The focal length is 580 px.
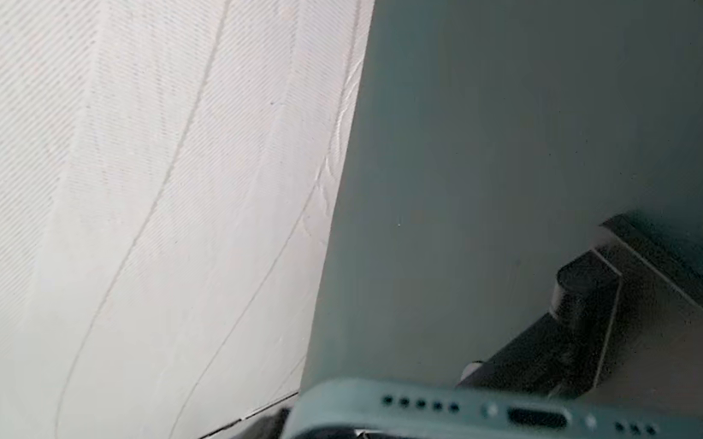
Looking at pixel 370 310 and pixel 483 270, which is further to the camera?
pixel 370 310

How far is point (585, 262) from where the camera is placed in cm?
16.5

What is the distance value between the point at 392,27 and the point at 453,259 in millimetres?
114

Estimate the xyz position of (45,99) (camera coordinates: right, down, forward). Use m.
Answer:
(-0.126, -0.053, 0.298)

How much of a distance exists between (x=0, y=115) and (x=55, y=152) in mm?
32

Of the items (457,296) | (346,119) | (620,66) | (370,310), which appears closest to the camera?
(620,66)

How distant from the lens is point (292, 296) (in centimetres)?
57.5

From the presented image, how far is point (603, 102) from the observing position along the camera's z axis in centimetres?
16.4

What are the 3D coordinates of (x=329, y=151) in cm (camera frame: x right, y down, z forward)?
(-1.2, -4.5, 41.6)

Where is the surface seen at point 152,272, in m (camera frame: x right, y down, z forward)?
(-0.121, 0.028, 0.447)

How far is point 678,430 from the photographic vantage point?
0.076 metres

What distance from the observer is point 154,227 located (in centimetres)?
40.7

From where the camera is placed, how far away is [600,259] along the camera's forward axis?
6.54 inches

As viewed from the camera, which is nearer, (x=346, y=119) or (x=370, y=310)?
(x=346, y=119)

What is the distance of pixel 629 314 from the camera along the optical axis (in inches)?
6.52

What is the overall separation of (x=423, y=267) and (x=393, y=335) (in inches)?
3.38

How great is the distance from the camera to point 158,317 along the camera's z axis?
499 millimetres

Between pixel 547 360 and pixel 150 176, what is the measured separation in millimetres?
271

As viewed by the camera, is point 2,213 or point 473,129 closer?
point 473,129

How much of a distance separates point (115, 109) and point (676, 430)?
0.296 metres

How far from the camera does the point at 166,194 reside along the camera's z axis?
0.386 meters

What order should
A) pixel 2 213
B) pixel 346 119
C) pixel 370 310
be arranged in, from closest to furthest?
pixel 2 213 → pixel 346 119 → pixel 370 310

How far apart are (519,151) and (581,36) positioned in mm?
58
